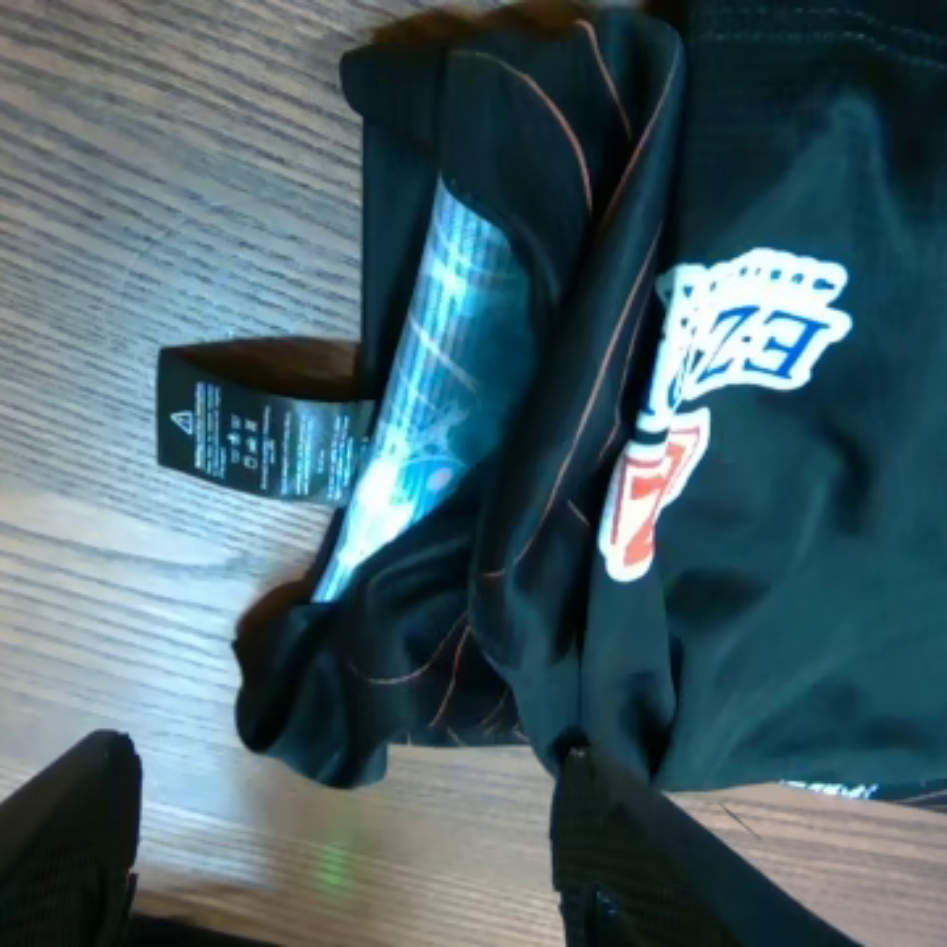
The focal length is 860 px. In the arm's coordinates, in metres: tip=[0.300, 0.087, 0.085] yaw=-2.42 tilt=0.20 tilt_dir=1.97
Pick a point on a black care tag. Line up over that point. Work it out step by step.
Black care tag: pixel (277, 445)
Spot straight below the gripper: (380, 378)
Offset right in the image ≈ -0.021 m
Offset up in the image ≈ -0.018 m
Image right, in the arm's axes = (cos(yaw), sin(yaw)) = (cos(-2.42), sin(-2.42)) = (-0.751, -0.661)
Image up, in the arm's axes = (-sin(yaw), cos(yaw)) = (0.661, -0.751)
Move = offset right × image right + offset up × image up = -0.021 × (-0.751, -0.661) + (-0.018) × (0.661, -0.751) = (0.004, 0.027) m
Target = tip + move = (0.300, 0.087) + (0.004, 0.027) = (0.304, 0.114) m
Distance to move = √(0.004² + 0.027²) = 0.027 m
Lined up before the move (within 0.02 m)? 0.027 ≥ 0.02, so no
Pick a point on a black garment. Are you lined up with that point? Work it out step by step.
Black garment: pixel (903, 619)
Spot straight below the gripper: (380, 378)
Offset right in the image ≈ 0.114 m
Offset up in the image ≈ -0.048 m
Image right, in the arm's axes = (cos(yaw), sin(yaw)) = (cos(-2.42), sin(-2.42)) = (-0.751, -0.661)
Image up, in the arm's axes = (-sin(yaw), cos(yaw)) = (0.661, -0.751)
Move = offset right × image right + offset up × image up = 0.114 × (-0.751, -0.661) + (-0.048) × (0.661, -0.751) = (-0.117, -0.039) m
Target = tip + move = (0.300, 0.087) + (-0.117, -0.039) = (0.183, 0.048) m
Distance to move = √((-0.117)² + (-0.039)²) = 0.123 m
Lined up (within 0.02 m)? 0.123 ≥ 0.02, so no
